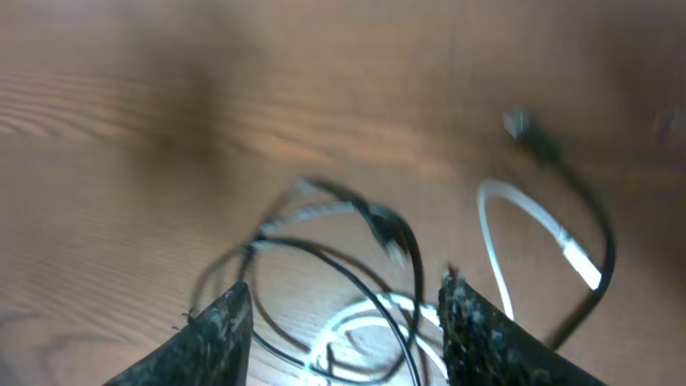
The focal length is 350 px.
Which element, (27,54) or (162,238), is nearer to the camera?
(162,238)

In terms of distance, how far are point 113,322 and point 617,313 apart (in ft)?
1.288

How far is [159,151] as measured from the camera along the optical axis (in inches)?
13.08

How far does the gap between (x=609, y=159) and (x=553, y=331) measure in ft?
0.374

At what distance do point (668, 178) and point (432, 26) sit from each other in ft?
0.605

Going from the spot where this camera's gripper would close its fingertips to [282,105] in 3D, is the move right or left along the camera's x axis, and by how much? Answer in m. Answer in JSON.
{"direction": "left", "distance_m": 0.049}

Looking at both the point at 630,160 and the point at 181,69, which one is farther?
the point at 181,69

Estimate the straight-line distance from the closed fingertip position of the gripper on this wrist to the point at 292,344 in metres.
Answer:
0.188

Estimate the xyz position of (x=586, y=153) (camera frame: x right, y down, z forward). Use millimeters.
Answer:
(159, -24, 222)

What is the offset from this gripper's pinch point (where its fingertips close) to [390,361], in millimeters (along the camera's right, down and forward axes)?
(35, 82, 143)

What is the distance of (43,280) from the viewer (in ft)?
1.154

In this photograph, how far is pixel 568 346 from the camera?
0.208 metres

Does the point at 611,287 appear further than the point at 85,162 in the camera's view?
No

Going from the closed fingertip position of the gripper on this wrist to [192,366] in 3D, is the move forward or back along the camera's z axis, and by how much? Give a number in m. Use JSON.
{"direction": "back", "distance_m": 0.034}

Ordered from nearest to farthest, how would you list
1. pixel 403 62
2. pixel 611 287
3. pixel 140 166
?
pixel 611 287 → pixel 403 62 → pixel 140 166

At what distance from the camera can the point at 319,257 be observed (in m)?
0.265

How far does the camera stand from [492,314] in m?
0.071

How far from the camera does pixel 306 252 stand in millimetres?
270

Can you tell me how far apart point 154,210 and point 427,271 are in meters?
0.249

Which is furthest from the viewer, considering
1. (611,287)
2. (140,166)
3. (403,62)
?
(140,166)

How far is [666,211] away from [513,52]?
0.138 m

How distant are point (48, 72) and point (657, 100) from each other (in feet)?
1.896

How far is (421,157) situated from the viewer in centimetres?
25.5

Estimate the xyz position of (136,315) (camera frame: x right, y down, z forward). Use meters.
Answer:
(-0.182, 0.111, 0.309)

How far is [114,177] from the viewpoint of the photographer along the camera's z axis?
34.5 centimetres

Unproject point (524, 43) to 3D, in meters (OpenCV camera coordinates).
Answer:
(0.131, -0.105, 0.245)

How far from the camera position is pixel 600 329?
0.673 feet
